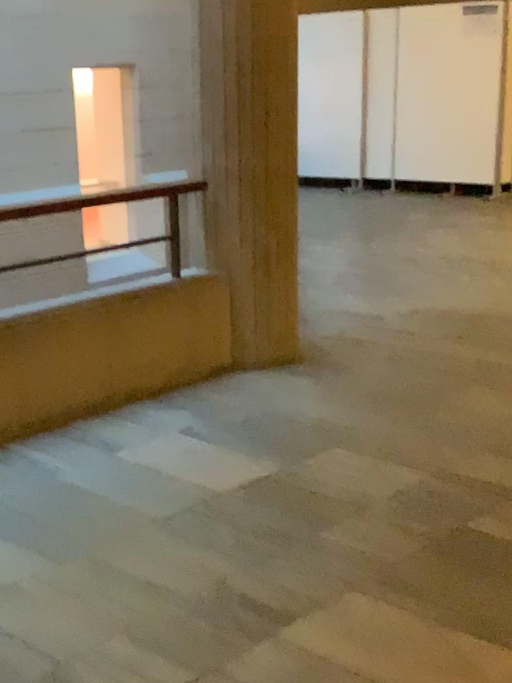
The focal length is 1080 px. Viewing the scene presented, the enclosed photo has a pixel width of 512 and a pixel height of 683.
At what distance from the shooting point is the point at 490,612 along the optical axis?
2973 millimetres

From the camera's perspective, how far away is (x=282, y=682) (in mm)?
2610

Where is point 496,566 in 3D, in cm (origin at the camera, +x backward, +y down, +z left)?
(-325, 67, -71)

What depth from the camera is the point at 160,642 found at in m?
2.80

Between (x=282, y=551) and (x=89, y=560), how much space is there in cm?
60

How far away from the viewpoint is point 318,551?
3.34 meters

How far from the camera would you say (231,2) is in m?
5.02

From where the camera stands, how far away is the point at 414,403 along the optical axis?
4.76m

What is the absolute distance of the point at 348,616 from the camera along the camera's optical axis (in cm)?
293

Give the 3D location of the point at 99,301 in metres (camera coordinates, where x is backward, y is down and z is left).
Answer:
(-4.74, -0.17, 0.69)

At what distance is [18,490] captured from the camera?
381 cm

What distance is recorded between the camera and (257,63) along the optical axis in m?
4.99

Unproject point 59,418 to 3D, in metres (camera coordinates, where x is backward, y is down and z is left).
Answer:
(-4.53, 0.33, 0.83)
